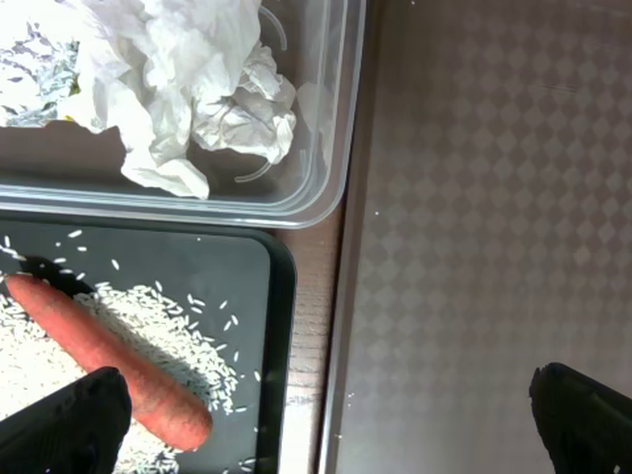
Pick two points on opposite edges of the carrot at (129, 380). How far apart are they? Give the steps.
Real size ≈ 13.0 cm
Edges: (7, 285), (206, 439)
Size in the image = √((206 − 7)² + (439 − 285)²) = 252 px
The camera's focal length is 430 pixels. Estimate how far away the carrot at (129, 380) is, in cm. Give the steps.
Depth = focal length × real size / size in the image = 430 × 13.0 / 252 = 22.2 cm
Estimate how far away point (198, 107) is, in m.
0.187
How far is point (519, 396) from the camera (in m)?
0.302
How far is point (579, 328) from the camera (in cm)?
30.6
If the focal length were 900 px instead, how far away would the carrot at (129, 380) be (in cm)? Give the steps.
Depth = focal length × real size / size in the image = 900 × 13.0 / 252 = 46.4 cm
